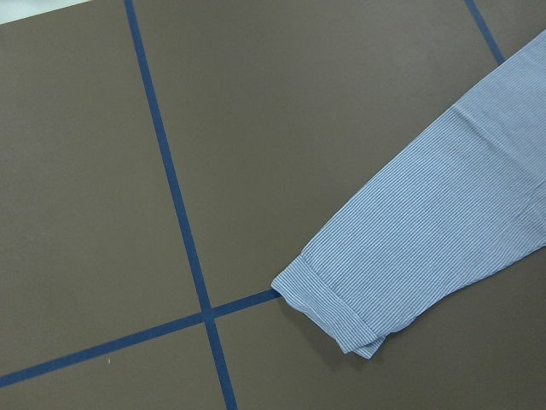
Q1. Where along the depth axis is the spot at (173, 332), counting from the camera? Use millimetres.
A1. About 383 millimetres from the camera.

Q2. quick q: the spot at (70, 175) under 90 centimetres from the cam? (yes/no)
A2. yes

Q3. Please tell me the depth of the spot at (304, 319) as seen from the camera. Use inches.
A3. Depth: 15.2 inches.

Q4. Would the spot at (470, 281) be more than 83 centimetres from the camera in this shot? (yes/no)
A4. no

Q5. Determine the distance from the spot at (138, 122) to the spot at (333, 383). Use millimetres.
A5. My estimate is 338 millimetres.

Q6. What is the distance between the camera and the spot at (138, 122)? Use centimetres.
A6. About 44.1 centimetres.

